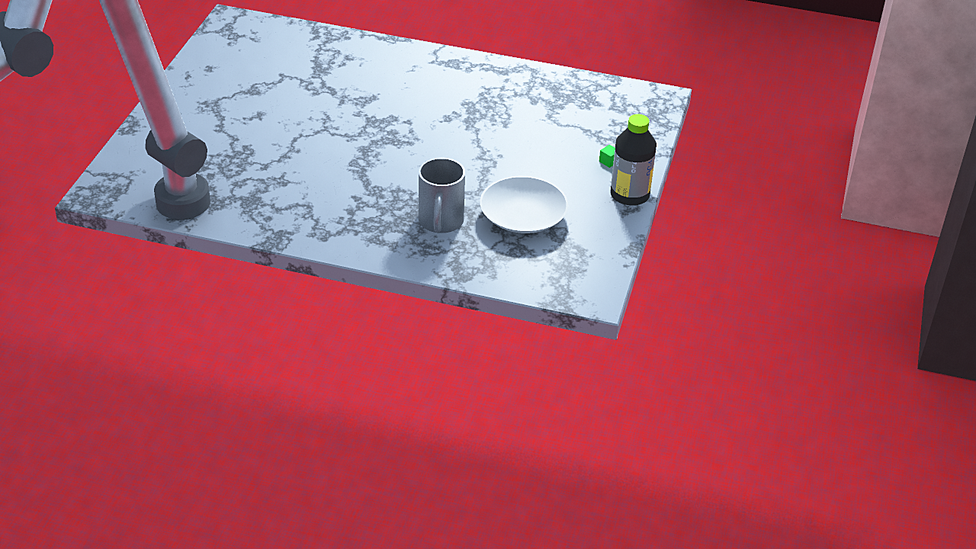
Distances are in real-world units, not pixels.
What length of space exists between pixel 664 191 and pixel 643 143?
1533 millimetres

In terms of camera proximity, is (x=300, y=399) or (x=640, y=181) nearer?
(x=640, y=181)

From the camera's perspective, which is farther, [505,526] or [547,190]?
[505,526]

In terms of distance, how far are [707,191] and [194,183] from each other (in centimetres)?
180.8

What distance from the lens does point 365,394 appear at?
316.2 centimetres

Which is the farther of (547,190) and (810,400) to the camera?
(810,400)

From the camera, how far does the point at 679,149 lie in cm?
384.8

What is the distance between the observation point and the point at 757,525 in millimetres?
2931

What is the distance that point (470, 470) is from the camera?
9.891ft

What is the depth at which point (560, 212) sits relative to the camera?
2.22 meters

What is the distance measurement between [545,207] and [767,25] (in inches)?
89.38

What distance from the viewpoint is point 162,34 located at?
4170mm

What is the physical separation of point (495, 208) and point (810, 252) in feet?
5.00

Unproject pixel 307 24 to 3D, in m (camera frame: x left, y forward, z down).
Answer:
(0.311, 2.606, -0.432)

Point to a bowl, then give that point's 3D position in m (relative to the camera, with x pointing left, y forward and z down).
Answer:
(524, 203), at (-0.054, 2.246, -0.105)

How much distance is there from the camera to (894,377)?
3.25 meters

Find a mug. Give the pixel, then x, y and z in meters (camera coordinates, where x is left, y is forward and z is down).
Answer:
(441, 194), at (0.065, 2.143, -0.113)

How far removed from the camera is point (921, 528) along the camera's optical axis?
2.94 metres

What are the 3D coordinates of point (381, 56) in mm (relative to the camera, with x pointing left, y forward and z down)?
(179, 2539, -367)
